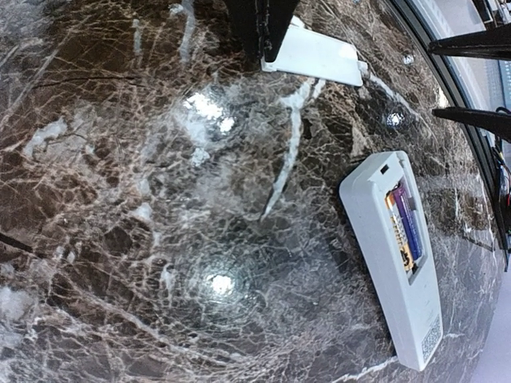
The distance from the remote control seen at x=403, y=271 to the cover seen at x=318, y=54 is 0.108 m.
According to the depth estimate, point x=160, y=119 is 0.078 m from the camera.
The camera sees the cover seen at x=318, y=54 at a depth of 0.113 m.
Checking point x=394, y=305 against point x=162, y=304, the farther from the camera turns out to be point x=394, y=305.
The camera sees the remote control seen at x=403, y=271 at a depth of 0.112 m.
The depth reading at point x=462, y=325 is 0.240 m.
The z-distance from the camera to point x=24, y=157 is 0.056 m.
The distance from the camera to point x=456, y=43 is 0.091 m.
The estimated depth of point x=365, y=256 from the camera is 0.120 m.
